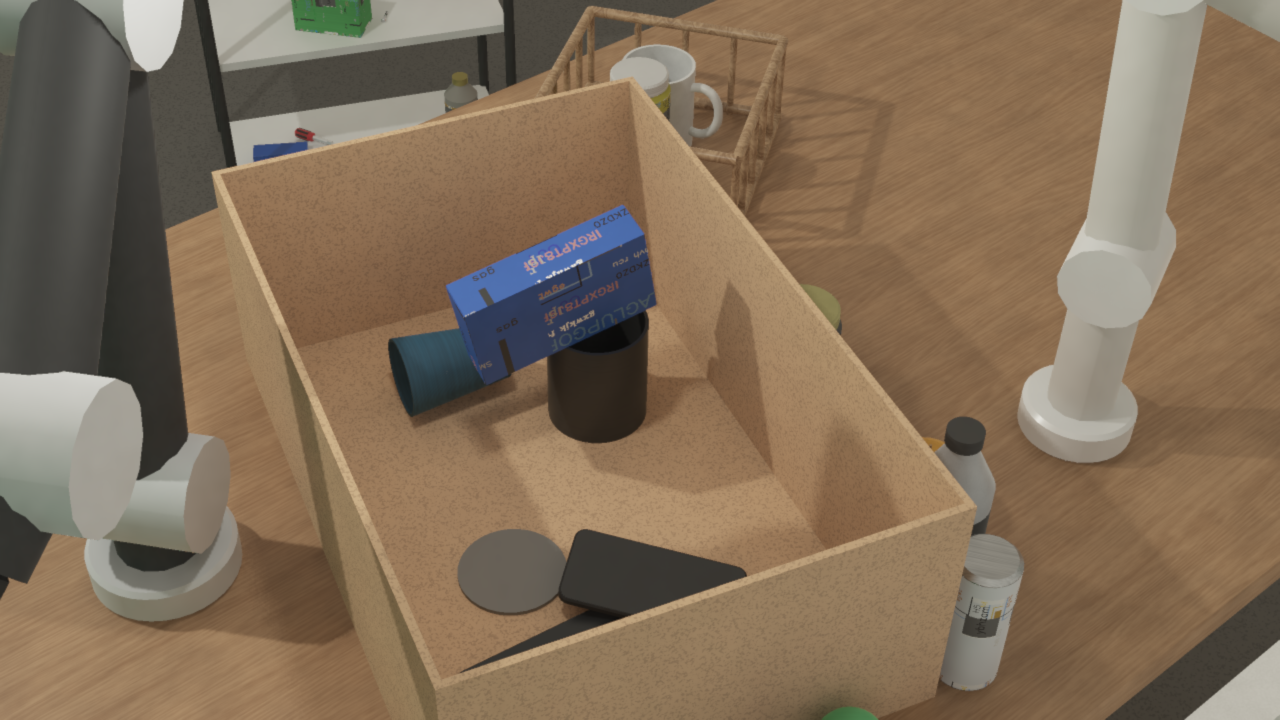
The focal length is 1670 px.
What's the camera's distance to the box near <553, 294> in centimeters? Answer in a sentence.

Measured from the camera, the box near <553, 294> is 140cm away.

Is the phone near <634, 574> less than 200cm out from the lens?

Yes

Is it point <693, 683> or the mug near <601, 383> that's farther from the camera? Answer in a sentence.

Depth comparison of point <693, 683> and the mug near <601, 383>: the farther is the mug near <601, 383>.

